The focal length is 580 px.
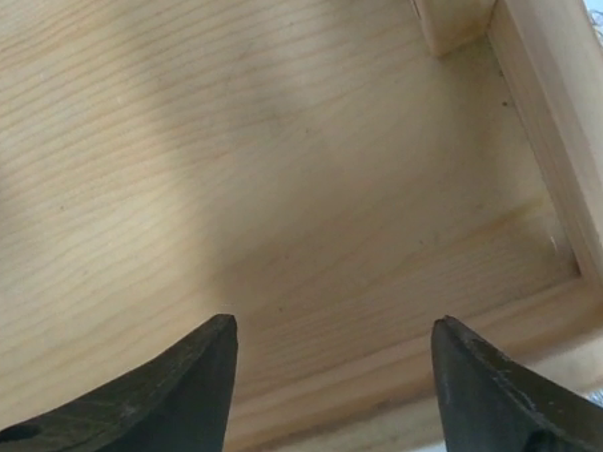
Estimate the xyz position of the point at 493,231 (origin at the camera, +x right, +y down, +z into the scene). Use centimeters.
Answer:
(6.1, 0.2, 18.1)

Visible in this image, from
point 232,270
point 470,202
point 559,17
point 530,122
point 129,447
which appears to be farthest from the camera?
point 232,270

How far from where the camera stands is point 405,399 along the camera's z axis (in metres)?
0.147

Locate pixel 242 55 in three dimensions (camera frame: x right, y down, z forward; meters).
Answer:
(-0.019, -0.056, 0.195)

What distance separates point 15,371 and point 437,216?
0.577 ft

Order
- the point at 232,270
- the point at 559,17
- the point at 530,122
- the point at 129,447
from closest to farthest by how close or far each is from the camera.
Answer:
the point at 129,447 → the point at 559,17 → the point at 530,122 → the point at 232,270

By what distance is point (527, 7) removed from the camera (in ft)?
0.409

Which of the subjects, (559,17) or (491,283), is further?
(491,283)

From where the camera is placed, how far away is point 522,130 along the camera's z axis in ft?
0.581

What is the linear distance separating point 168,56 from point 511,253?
13.2 centimetres

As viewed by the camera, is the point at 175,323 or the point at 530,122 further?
the point at 175,323

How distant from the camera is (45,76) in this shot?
0.214 metres

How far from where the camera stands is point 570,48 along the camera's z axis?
123 mm

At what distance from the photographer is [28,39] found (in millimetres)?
213

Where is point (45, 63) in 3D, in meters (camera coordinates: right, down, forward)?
(-0.090, -0.058, 0.213)

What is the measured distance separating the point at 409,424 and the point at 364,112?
0.099 m

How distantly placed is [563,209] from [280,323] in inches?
3.96

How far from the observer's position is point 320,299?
7.80 inches

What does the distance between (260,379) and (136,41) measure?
0.412 ft

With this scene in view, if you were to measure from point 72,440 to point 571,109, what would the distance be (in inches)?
4.57

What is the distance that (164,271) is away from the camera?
21.2 cm

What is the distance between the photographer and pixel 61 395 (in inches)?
9.01

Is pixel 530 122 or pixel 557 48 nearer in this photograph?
pixel 557 48
